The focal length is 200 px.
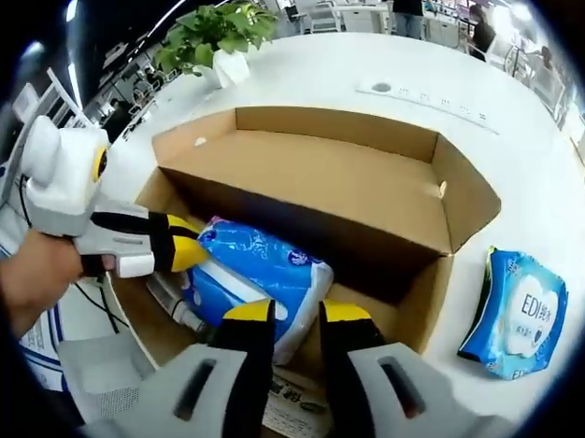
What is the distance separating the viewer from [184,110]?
1.697 ft

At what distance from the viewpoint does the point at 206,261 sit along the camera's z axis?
0.16 metres

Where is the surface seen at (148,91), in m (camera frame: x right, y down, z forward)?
(-4.302, -3.734, 3.683)

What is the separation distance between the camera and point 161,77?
3.74 metres

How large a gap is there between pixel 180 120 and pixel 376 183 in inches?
23.46

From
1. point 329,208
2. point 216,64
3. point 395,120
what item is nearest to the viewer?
point 329,208

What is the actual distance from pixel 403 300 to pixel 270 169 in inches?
5.82

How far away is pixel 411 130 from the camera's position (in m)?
0.17

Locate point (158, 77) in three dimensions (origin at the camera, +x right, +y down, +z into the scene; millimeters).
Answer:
(-4055, -4206, 3671)

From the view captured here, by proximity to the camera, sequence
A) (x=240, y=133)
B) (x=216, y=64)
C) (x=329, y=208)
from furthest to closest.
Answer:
1. (x=216, y=64)
2. (x=240, y=133)
3. (x=329, y=208)

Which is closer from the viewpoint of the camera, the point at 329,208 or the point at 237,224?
the point at 329,208

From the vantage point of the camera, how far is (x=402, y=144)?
0.609 ft

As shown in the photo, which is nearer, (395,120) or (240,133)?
(395,120)

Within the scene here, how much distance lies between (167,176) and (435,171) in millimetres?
304

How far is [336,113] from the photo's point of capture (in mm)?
207

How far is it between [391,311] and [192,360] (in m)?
0.15

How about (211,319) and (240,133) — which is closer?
(211,319)

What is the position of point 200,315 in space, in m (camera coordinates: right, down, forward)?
(-0.088, 0.093, 0.158)

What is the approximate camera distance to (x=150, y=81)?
3.63 meters

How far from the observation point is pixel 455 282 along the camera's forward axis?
0.435ft

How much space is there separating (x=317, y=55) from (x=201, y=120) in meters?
0.46

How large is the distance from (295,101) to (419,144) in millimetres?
247

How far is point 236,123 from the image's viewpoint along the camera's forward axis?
11.44 inches
